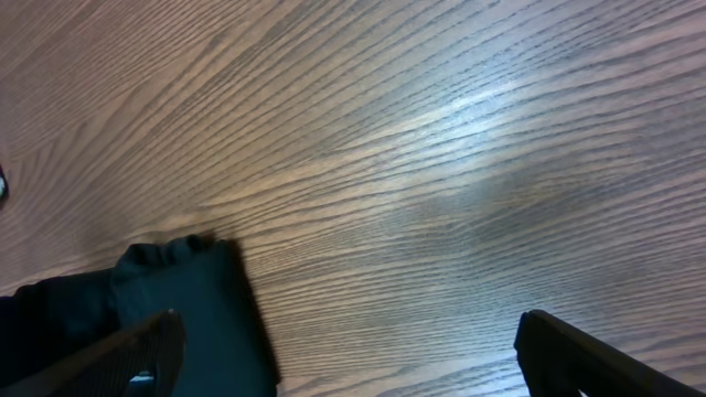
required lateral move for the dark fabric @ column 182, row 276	Left.
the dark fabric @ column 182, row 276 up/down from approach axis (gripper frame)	9.5 cm down.
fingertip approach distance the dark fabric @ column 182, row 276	14.7 cm.
